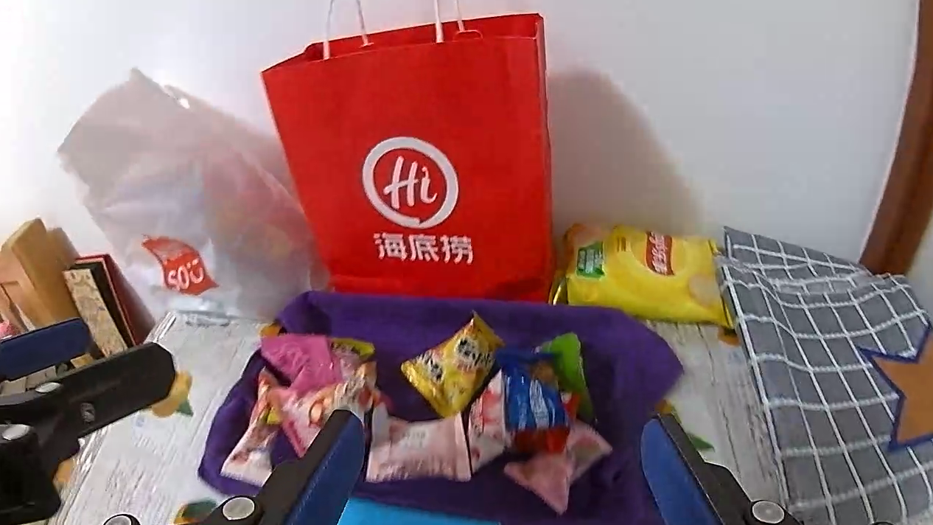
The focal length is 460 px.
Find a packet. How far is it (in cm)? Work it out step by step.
Position in the image: (447, 375)
Opposite edges: (422, 395), (494, 333)
Size in pixels = √((494 − 422)² + (395 − 333)²) = 95 px
True size ≈ 8.0 cm
Distance from the camera = focal length × true size / size in pixels = 460 × 8.0 / 95 = 38.7 cm
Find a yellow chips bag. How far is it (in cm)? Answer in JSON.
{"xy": [648, 275], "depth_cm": 42.3}
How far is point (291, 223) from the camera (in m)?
0.441
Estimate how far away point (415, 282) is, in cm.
42.9
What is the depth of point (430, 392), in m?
0.371
